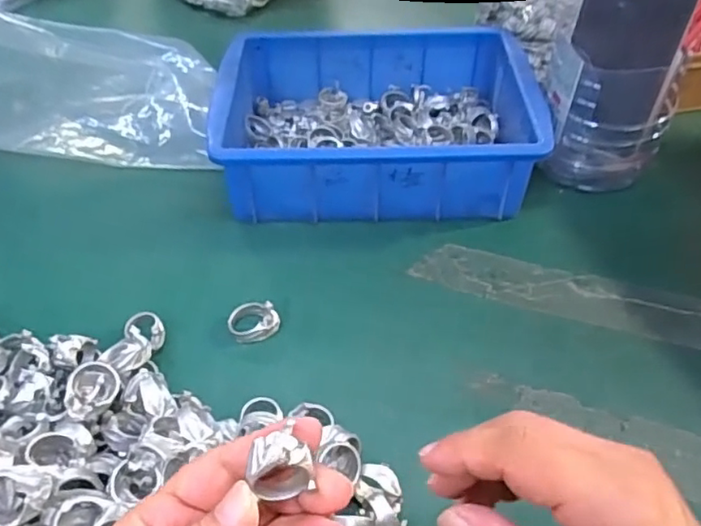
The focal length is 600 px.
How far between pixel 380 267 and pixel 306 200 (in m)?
0.075

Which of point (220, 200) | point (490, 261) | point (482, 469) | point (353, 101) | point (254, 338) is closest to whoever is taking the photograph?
point (482, 469)

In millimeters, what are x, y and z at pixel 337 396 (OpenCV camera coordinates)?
(-8, 82, 364)

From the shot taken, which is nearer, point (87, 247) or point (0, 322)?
point (0, 322)

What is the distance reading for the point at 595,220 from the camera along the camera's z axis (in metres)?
0.465

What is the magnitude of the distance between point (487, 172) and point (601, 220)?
11.1cm

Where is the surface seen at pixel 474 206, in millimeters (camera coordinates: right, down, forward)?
(92, -42, 447)

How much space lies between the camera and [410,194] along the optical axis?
442mm

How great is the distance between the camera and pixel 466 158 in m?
0.413

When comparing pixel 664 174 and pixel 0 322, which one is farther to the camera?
pixel 664 174

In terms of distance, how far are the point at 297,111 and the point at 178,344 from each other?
260 millimetres

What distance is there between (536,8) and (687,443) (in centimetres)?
37.0

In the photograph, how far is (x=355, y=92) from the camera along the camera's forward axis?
21.84 inches

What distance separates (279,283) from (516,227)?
18.4cm

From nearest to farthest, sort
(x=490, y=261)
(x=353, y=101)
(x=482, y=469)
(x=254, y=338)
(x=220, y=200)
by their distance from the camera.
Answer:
(x=482, y=469)
(x=254, y=338)
(x=490, y=261)
(x=220, y=200)
(x=353, y=101)

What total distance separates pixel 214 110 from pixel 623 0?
1.000 ft

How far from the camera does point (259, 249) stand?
0.446 meters

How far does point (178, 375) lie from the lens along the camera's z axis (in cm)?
36.7

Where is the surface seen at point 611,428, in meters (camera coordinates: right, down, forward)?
(0.149, 0.095, 0.344)

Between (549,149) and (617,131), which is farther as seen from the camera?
(617,131)

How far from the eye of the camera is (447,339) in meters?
0.390

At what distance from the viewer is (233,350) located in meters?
0.384

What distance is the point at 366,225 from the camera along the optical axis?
45.8 centimetres
